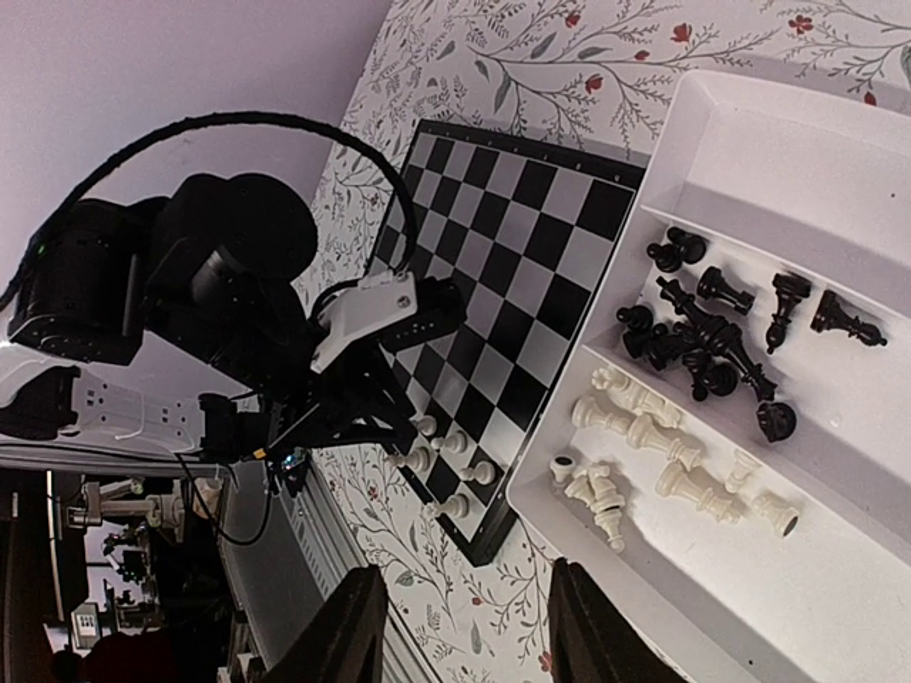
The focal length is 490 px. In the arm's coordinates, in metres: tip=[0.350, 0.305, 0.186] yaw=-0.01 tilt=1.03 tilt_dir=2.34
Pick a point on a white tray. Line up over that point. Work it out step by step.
White tray: at (792, 177)
Spot straight below the gripper: (732, 491)
Gap right in the image ≈ 0.056 m
Gap up in the image ≈ 0.148 m
Image right, in the arm's axes = (cos(yaw), sin(yaw)) = (cos(-0.01), sin(-0.01)) = (1.000, -0.010)
Image up, in the arm's axes = (-sin(yaw), cos(yaw)) = (0.010, 1.000)
Move = gap right × image right + gap up × image up = 0.056 × (1.000, -0.010) + 0.148 × (0.010, 1.000) = (0.057, 0.147) m
New position = tip + move = (0.350, 0.305) + (0.057, 0.147) = (0.407, 0.452) m
Length of the move = √(0.057² + 0.147²) = 0.158 m
Lined up before the move (within 0.02 m)? 0.158 ≥ 0.02, so no
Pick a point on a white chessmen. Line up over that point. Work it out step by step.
White chessmen: at (675, 483)
Spot straight below the gripper: (732, 491)
Gap right in the image ≈ -0.028 m
Gap up in the image ≈ 0.007 m
Image right, in the arm's axes = (cos(yaw), sin(yaw)) = (cos(-0.01), sin(-0.01)) = (1.000, -0.010)
Image up, in the arm's axes = (-sin(yaw), cos(yaw)) = (0.010, 1.000)
Move = gap right × image right + gap up × image up = -0.028 × (1.000, -0.010) + 0.007 × (0.010, 1.000) = (-0.028, 0.007) m
New position = tip + move = (0.350, 0.305) + (-0.028, 0.007) = (0.322, 0.312) m
Length of the move = √((-0.028)² + 0.007²) = 0.029 m
Lined up before the move (within 0.02 m)? 0.029 ≥ 0.02, so no
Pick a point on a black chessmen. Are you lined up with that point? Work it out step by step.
Black chessmen: at (792, 288)
Spot straight below the gripper: (732, 491)
Gap right in the image ≈ 0.043 m
Gap up in the image ≈ 0.088 m
Image right, in the arm's axes = (cos(yaw), sin(yaw)) = (cos(-0.01), sin(-0.01)) = (1.000, -0.010)
Image up, in the arm's axes = (-sin(yaw), cos(yaw)) = (0.010, 1.000)
Move = gap right × image right + gap up × image up = 0.043 × (1.000, -0.010) + 0.088 × (0.010, 1.000) = (0.044, 0.088) m
New position = tip + move = (0.350, 0.305) + (0.044, 0.088) = (0.394, 0.393) m
Length of the move = √(0.044² + 0.088²) = 0.098 m
Lined up (within 0.02 m)? 0.098 ≥ 0.02, so no
